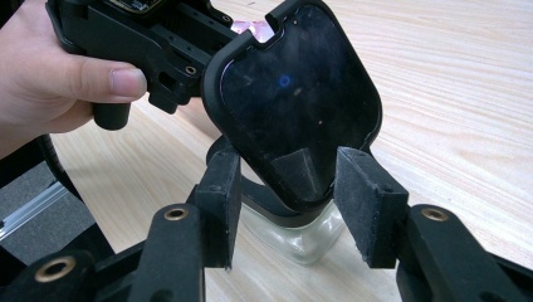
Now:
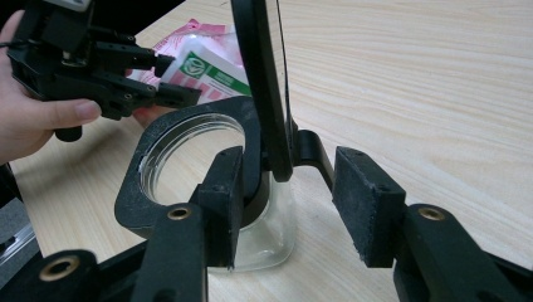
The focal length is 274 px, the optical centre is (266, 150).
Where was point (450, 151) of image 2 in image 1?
[474, 146]
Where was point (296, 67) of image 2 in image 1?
hidden
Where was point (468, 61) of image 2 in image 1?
[486, 72]
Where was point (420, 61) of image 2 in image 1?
[444, 69]
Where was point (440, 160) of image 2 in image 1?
[466, 153]
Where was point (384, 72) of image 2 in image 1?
[412, 77]
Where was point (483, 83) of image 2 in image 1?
[500, 92]
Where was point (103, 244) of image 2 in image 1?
hidden
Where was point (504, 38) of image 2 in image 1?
[517, 55]
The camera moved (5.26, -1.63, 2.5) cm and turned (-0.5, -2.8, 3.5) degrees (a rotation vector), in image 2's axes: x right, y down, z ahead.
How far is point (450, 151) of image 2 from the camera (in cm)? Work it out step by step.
In image 1: (474, 146)
Lens distortion: small
Corrected for the turn = (474, 146) rotated by (0.5, 2.8, -3.5) degrees = (495, 130)
Shift in x = 495 - 450 = 45 px
Pixels from centre = 495 - 266 = 229 px
Depth = (focal length · move right - pixels from centre · move ahead) / shift = (274 · 5.26 - 229 · 2.5) / 45 = (1441.24 - 572.5) / 45 = 868.74 / 45 = 19.3 cm
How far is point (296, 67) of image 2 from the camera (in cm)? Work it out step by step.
In image 1: hidden, so can't triangulate
Depth by eye ≈ 29.3 cm
